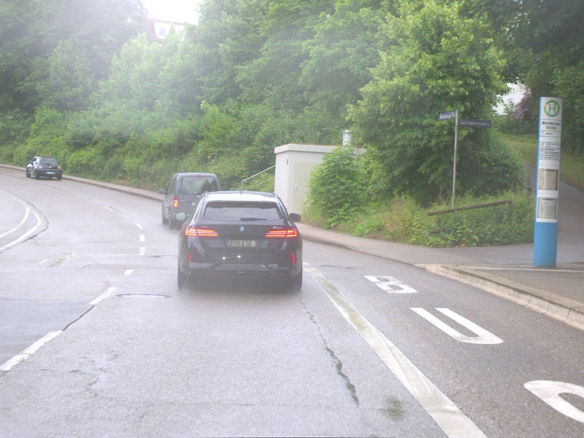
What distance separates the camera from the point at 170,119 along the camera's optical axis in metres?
79.0

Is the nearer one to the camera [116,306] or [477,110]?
[116,306]

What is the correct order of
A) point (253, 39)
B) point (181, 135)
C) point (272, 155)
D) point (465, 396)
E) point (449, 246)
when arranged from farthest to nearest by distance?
1. point (253, 39)
2. point (181, 135)
3. point (272, 155)
4. point (449, 246)
5. point (465, 396)

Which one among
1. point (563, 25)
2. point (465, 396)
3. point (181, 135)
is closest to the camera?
point (465, 396)

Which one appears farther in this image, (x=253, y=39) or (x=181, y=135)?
(x=253, y=39)

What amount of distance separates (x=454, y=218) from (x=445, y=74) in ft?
16.8

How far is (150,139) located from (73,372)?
220 feet

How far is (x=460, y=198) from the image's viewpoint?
38443 mm

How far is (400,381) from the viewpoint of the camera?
34.0 ft

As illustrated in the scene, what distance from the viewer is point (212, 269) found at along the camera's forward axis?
1775cm

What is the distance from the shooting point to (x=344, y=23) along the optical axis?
57.1 metres

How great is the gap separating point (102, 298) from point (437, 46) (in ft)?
69.8

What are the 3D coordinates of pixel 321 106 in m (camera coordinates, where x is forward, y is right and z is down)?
(58.89, 1.37, -5.27)

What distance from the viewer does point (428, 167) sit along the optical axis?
3739 centimetres

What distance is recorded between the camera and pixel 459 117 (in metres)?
33.4

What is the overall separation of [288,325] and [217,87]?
59.9m

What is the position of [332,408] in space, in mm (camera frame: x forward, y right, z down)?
(9088, 293, 1367)

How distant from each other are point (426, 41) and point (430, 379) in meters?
27.3

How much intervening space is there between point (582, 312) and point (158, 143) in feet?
203

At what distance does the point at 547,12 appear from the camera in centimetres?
2334

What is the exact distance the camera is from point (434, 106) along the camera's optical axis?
36284mm

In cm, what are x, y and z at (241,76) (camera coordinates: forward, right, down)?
(7186, -291, -816)
